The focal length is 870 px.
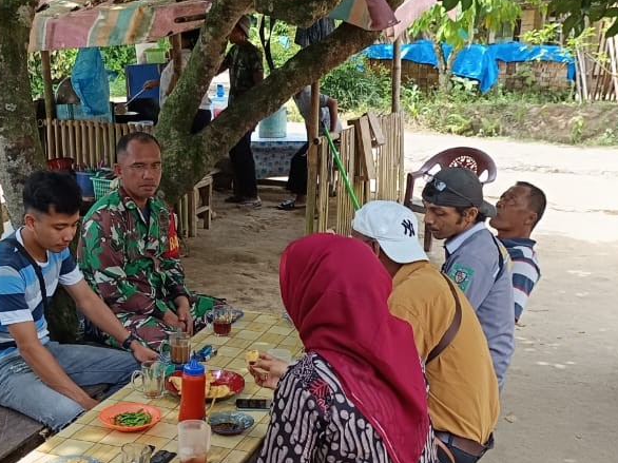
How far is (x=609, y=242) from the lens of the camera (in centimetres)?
942

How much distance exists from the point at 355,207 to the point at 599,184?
17.3ft

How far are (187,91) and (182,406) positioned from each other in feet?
8.04

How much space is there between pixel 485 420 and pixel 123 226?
7.16 ft

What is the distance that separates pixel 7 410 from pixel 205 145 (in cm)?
202

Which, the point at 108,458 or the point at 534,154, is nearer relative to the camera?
the point at 108,458

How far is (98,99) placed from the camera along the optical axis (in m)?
9.48

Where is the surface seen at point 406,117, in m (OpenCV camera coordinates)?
(1.96, -2.31, 18.57)

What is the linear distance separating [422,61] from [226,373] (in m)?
18.1

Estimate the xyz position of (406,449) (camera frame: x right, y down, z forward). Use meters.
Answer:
(0.27, 0.61, 2.45)

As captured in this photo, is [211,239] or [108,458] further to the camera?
[211,239]

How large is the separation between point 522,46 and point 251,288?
14.1m

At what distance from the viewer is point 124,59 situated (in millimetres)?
21084

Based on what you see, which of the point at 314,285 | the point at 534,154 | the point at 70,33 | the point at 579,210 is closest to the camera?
the point at 314,285

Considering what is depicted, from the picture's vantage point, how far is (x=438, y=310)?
120 inches

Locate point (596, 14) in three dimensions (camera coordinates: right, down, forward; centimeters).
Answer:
(135, -102, 445)

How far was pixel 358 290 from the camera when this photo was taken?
7.72ft

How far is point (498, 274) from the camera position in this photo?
3799 mm

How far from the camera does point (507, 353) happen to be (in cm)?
390

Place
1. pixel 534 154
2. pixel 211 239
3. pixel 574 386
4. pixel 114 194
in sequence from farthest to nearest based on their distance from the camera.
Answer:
pixel 534 154 > pixel 211 239 > pixel 574 386 > pixel 114 194

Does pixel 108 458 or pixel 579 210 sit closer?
pixel 108 458

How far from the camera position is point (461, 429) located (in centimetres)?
325

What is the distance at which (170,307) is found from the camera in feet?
15.3
